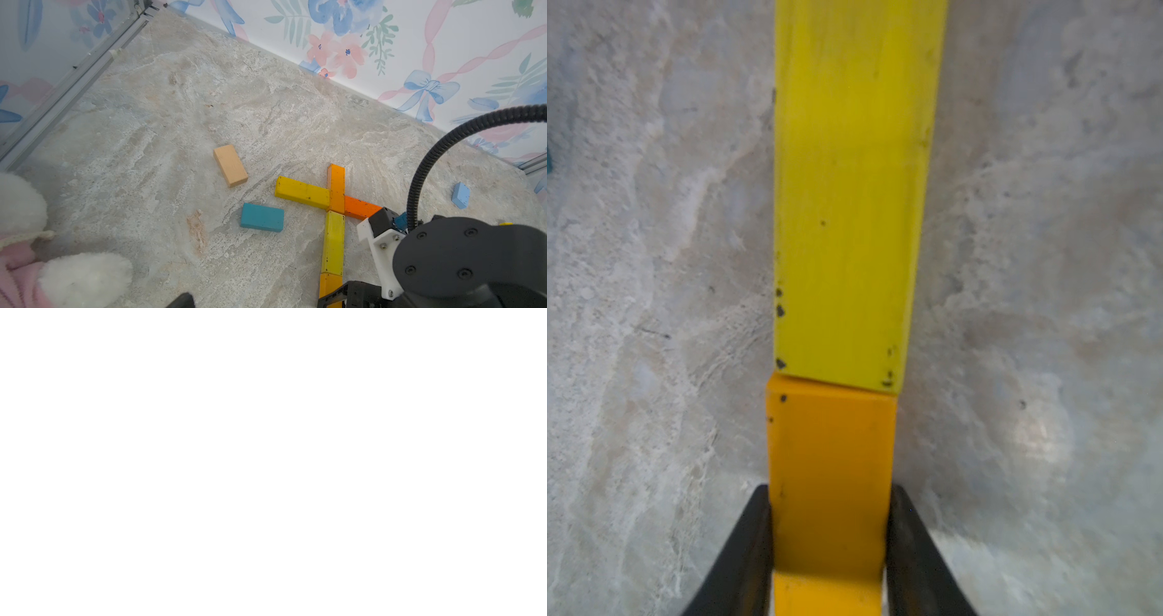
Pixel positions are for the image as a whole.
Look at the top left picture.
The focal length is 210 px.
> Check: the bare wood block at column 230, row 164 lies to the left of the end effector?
Yes.
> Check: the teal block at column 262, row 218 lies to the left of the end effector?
Yes.
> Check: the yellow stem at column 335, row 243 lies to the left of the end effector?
No.
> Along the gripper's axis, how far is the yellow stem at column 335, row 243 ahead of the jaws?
~7.1 in.
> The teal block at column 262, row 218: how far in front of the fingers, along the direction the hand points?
~6.9 in.
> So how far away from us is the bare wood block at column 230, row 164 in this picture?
~12.2 in.
